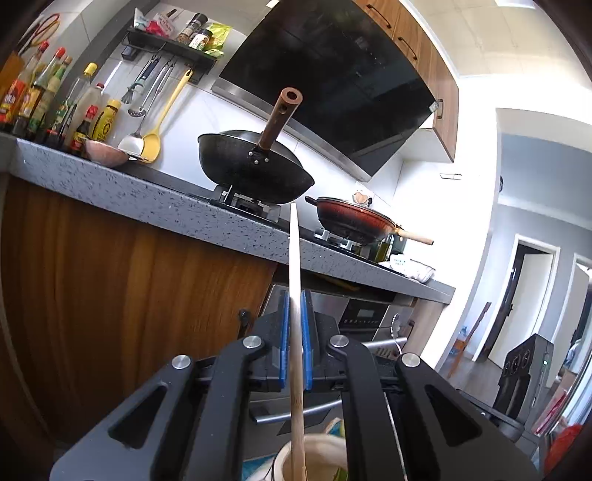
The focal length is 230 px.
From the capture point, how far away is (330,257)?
378 mm

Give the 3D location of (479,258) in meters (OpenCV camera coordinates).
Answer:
(0.929, 0.076, 0.854)

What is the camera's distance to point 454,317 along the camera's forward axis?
88.8 centimetres

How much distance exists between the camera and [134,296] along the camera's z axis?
24.8 cm

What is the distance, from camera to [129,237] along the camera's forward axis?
0.231 meters

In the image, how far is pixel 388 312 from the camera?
603mm

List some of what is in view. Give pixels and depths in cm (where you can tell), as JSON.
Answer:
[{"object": "grey speckled counter", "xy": [155, 207], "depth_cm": 22.1}, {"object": "cream holder", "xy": [315, 450]}, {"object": "red pan", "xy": [355, 220], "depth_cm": 74.6}, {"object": "pale wooden chopstick", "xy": [295, 259], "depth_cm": 14.6}, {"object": "black wok", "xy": [252, 167], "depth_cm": 48.6}]

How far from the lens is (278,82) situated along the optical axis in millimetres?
700

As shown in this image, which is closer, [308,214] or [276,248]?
[276,248]

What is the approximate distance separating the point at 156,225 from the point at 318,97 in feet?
2.723

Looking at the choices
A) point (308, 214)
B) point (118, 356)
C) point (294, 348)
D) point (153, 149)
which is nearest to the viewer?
point (294, 348)

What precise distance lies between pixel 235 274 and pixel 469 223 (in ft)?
3.897

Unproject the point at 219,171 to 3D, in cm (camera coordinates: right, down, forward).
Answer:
(-18.2, -17.5, 52.1)

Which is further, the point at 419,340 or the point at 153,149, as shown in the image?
the point at 419,340

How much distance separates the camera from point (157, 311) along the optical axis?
27.0 centimetres

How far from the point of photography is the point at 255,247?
0.300m

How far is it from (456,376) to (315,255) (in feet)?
9.061

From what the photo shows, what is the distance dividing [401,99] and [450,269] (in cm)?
88.0
